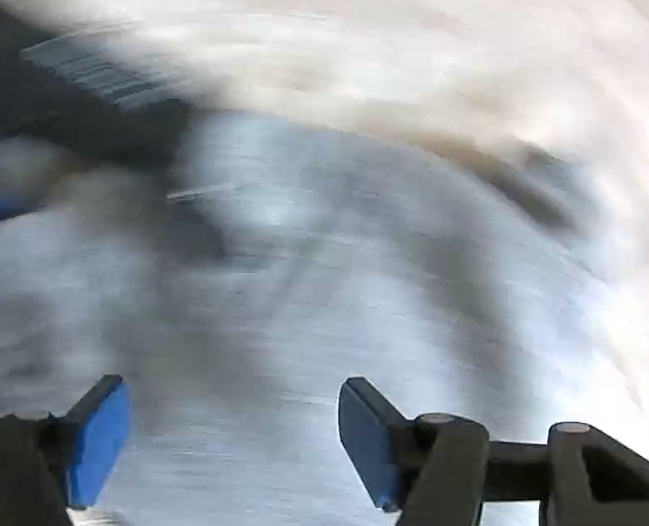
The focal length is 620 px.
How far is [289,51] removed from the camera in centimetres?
44.0

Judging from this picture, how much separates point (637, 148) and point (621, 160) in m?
0.027

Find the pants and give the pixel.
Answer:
(304,276)

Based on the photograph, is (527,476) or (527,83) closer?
(527,476)

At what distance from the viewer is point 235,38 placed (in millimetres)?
442

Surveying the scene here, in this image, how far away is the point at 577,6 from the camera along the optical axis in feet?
1.826

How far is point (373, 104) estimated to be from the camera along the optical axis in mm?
413

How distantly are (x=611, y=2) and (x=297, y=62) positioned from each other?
0.389m

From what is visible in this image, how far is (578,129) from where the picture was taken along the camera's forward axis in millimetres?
426

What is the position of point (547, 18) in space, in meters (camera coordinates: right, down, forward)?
(0.214, -0.224, 0.527)

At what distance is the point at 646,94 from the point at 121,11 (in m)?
0.446

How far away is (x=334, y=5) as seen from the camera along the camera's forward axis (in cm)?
48.8

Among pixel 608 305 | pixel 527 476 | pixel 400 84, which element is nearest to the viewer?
pixel 527 476

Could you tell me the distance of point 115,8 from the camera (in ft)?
1.499

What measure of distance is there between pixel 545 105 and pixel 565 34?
0.429ft

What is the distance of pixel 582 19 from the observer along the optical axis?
538 mm

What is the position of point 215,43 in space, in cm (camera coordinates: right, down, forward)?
(-7.7, -16.2, 43.6)
